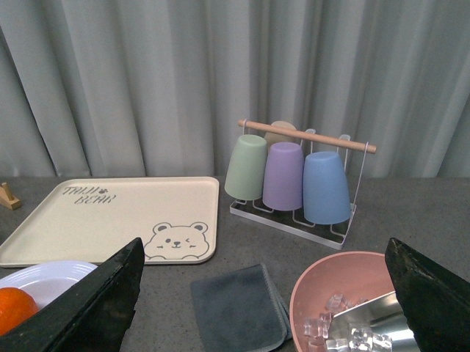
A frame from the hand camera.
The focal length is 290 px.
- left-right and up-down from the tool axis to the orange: Left: 0.275 meters / down: 0.243 meters.
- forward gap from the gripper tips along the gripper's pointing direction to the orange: 0.153 meters.
